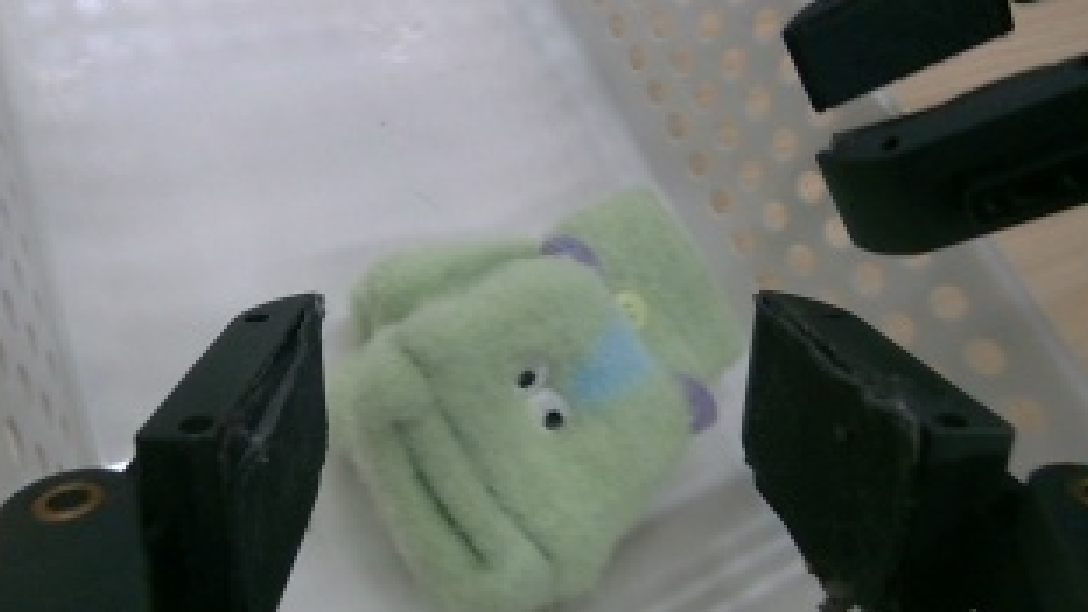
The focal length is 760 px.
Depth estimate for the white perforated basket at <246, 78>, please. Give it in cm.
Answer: 24.0 centimeters, roughly.
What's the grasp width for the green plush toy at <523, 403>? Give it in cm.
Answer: I'd estimate 7.6 centimeters.
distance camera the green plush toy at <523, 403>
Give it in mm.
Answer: Somewhere near 166 millimeters.
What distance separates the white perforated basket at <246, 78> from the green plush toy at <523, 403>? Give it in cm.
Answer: approx 14.4 centimeters
